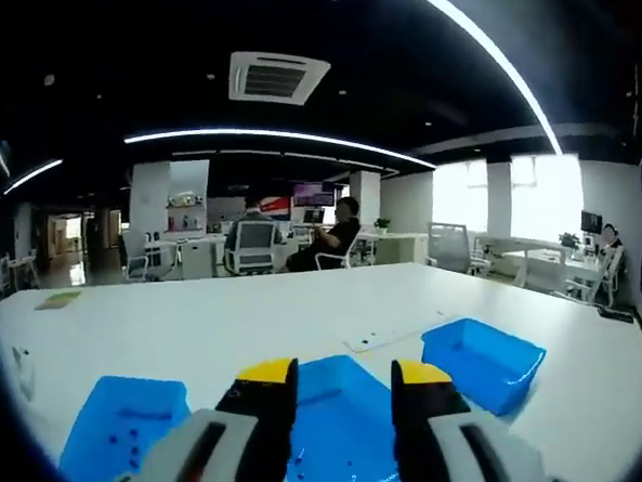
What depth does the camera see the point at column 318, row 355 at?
Around 32.6 cm.
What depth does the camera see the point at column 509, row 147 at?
Around 296.8 cm.
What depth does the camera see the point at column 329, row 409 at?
Around 20.3 cm.
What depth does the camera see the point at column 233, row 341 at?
Around 35.8 cm.
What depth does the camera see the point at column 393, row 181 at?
Around 531.6 cm.
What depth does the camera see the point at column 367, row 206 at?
Around 521.7 cm.
